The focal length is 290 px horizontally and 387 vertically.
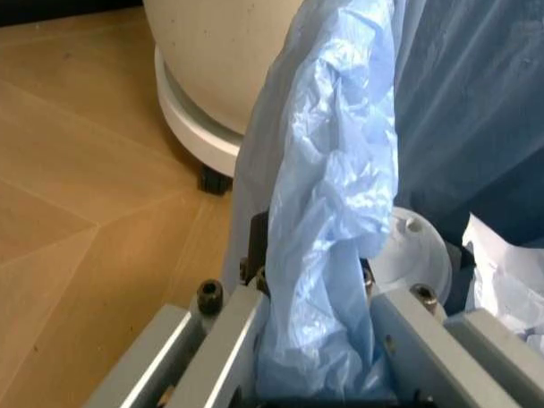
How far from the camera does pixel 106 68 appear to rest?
0.64 metres

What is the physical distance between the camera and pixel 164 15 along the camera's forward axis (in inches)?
14.69

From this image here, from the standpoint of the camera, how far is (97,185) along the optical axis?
51.9cm

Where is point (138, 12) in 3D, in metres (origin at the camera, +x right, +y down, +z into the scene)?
(-0.341, -0.367, 0.739)

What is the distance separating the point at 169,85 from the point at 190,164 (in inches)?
4.66

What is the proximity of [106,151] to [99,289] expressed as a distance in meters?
0.21

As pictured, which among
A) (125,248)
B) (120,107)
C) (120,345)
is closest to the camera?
(120,345)

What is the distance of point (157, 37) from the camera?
413 mm

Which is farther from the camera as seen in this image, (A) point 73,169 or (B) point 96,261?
(A) point 73,169

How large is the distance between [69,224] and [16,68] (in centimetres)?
32.5

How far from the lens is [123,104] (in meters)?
0.61

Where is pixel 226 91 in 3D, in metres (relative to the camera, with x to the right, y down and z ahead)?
(-0.062, -0.115, 0.399)

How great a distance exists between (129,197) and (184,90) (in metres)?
0.18

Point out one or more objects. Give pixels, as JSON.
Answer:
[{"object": "light blue bag", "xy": [334, 197]}]

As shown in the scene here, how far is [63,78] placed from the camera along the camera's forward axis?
0.61 meters

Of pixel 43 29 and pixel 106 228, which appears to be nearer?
pixel 106 228

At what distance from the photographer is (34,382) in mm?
381

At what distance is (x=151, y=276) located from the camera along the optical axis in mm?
466
